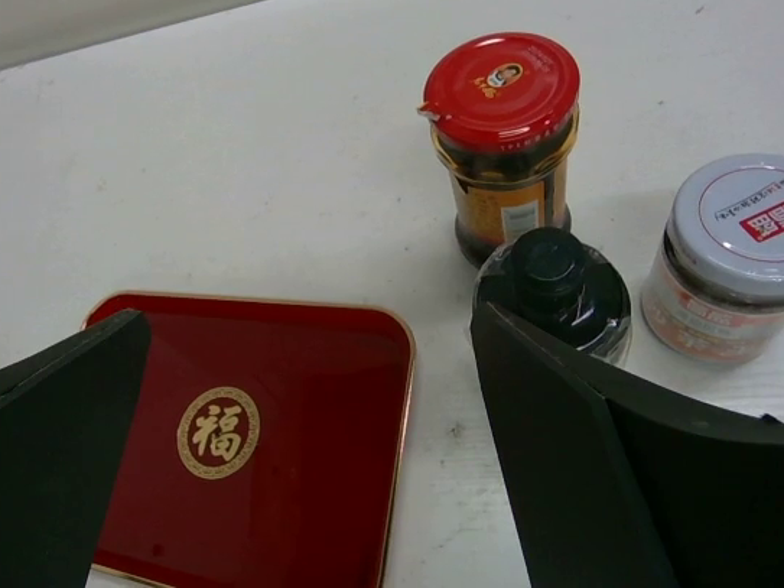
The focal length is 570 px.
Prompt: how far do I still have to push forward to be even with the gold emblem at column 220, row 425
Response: 0.060 m more.

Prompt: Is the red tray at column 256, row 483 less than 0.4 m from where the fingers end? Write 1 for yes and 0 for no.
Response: 1

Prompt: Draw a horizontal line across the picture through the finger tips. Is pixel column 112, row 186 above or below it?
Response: Pixel column 112, row 186 appears above the finger tips in the picture.

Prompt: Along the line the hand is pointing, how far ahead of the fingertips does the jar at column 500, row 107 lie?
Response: About 0.115 m, forward only.

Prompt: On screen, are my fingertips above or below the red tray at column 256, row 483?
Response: The fingertips appear above the red tray at column 256, row 483 in the picture.

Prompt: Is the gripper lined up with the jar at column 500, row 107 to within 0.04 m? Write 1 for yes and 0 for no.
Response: 0

